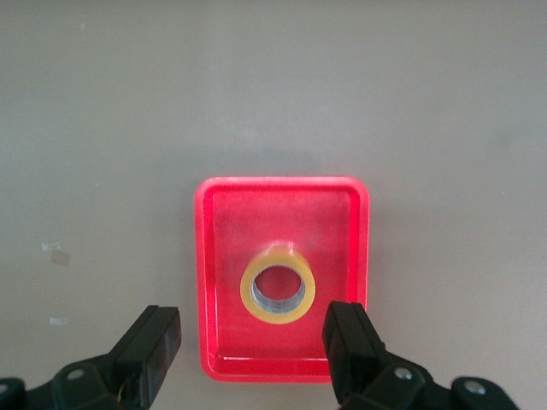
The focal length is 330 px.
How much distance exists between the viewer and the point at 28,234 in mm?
552

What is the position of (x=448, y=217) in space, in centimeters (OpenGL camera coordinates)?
(27.6, -1.8, -52.5)

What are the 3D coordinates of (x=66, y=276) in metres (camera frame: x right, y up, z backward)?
(-0.356, -0.119, -0.558)

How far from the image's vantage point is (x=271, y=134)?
0.520m

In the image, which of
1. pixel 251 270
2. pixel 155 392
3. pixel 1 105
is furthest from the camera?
pixel 1 105

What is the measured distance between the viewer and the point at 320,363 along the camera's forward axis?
55.4 centimetres

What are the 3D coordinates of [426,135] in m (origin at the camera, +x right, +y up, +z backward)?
(0.234, 0.111, -0.512)

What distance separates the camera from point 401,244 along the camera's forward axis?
533 mm

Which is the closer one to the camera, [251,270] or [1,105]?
[251,270]

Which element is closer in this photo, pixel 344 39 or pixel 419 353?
pixel 344 39

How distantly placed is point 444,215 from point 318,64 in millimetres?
311

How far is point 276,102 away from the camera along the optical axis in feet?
1.689

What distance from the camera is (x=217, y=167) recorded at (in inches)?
20.82

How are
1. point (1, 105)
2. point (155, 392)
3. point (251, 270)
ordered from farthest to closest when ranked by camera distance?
point (1, 105)
point (251, 270)
point (155, 392)

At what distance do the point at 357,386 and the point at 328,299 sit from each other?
422mm

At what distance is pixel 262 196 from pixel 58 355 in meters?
0.458

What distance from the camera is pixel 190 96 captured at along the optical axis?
51.8 centimetres

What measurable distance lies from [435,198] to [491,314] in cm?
21.8

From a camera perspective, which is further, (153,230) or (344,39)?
(153,230)

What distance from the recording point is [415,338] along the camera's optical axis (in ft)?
1.802

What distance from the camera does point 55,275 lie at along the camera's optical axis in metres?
0.558

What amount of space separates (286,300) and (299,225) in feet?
0.415

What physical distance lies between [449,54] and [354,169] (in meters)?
0.225
